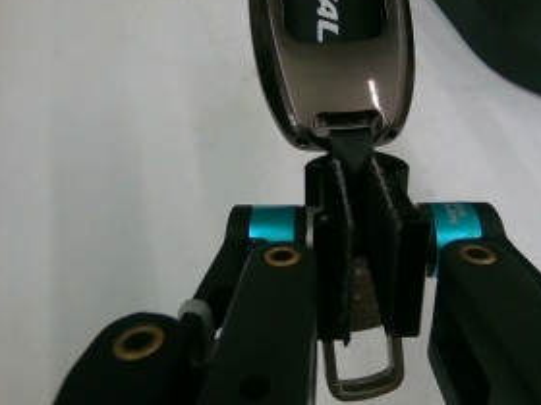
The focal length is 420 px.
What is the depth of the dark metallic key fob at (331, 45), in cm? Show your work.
Physical span ≈ 3.5 cm
Opposite edges: (256, 45), (412, 45)
Apparent span = 412 - 256 = 156 px
Distance from the camera = focal length × physical span / apparent span = 420 × 3.5 / 156 = 9.4 cm
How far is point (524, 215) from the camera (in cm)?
22.1
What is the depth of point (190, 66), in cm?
26.5
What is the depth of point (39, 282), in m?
0.196
